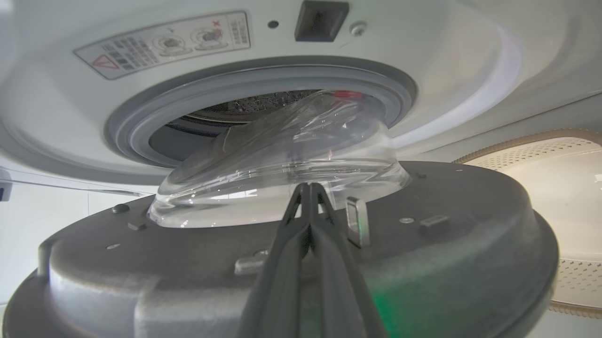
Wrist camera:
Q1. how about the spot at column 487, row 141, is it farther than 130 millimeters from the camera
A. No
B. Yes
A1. B

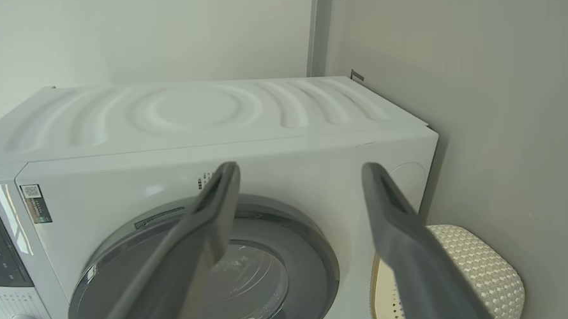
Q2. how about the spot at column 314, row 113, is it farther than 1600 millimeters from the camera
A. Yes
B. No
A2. B

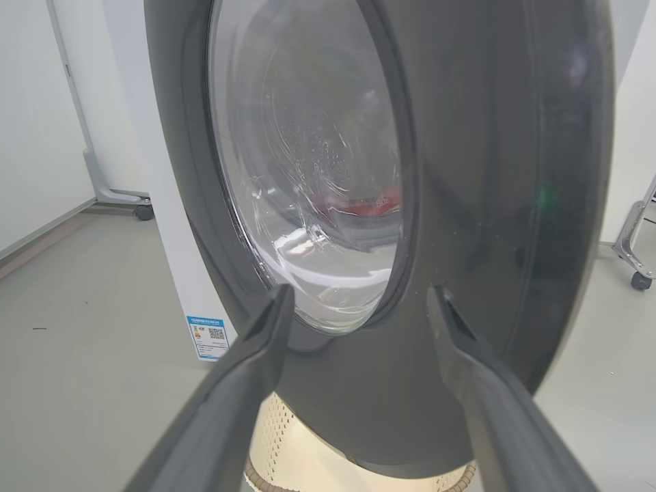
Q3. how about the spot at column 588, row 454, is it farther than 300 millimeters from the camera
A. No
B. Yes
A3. B

